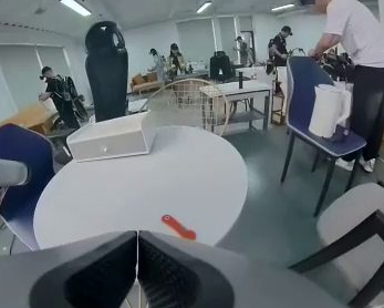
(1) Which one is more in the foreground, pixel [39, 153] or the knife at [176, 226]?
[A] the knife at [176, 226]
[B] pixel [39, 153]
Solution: A
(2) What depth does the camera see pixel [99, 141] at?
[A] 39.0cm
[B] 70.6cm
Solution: A
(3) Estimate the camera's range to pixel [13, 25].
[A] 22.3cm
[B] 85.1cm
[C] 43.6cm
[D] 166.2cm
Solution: D
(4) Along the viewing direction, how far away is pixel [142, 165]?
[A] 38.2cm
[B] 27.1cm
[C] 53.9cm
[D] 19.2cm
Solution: A
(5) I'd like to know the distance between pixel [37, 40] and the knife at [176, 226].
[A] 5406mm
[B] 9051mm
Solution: A
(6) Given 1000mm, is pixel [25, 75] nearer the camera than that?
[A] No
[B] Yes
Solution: A
